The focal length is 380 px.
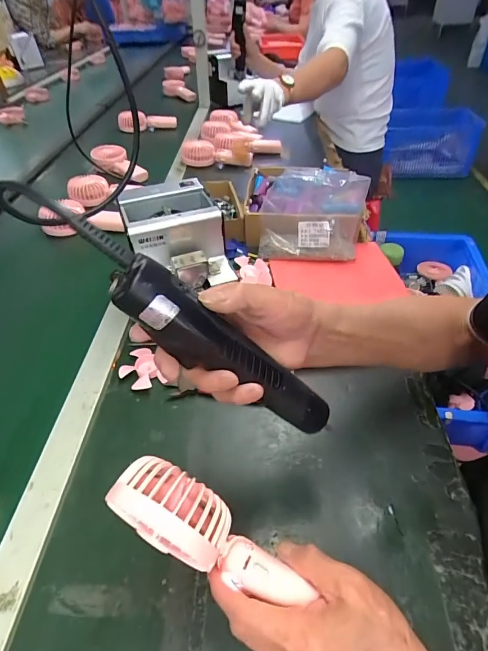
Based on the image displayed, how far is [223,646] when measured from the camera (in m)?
0.291

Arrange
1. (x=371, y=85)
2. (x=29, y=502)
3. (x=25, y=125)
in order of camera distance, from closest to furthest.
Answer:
(x=29, y=502), (x=371, y=85), (x=25, y=125)

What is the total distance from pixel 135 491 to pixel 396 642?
19.0 centimetres

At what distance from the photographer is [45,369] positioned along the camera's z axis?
68.3 cm

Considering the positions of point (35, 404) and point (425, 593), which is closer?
point (425, 593)

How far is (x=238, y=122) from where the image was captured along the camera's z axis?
105.8 centimetres

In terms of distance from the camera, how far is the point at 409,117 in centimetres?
205.8

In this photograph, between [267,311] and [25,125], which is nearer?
[267,311]

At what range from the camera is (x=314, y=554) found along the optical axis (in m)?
0.279

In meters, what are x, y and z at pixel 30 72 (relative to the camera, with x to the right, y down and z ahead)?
(-0.981, -1.159, 1.742)

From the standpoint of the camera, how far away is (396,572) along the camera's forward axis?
33.1 centimetres

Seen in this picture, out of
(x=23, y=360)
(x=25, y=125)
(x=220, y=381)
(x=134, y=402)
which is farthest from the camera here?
(x=25, y=125)

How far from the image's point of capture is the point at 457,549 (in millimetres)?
339

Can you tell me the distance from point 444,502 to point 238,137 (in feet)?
3.066

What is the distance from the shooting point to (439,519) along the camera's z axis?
14.22 inches

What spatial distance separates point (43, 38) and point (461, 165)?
242.0 cm

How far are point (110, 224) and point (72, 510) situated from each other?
523 millimetres

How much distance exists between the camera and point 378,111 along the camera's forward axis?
106.2cm

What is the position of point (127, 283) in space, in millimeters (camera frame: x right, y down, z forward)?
(-73, -26, 239)

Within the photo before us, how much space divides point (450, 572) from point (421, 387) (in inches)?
7.59

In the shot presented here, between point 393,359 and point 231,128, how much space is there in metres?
0.863

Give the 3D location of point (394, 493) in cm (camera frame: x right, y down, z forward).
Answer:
(14.9, 16.7, 37.7)

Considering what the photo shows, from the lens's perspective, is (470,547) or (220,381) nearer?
(220,381)
